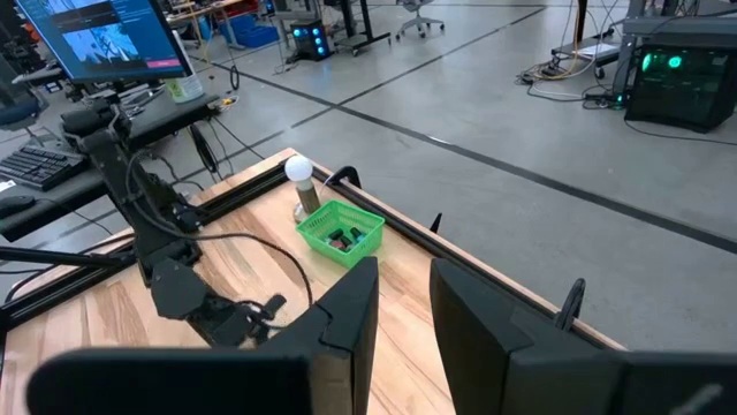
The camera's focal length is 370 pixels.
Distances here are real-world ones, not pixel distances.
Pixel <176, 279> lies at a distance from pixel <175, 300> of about twenty-seven millimetres.
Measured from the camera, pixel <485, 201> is two thousand one hundred sixteen millimetres away.
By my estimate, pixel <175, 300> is four hundred sixty-four millimetres from the camera.
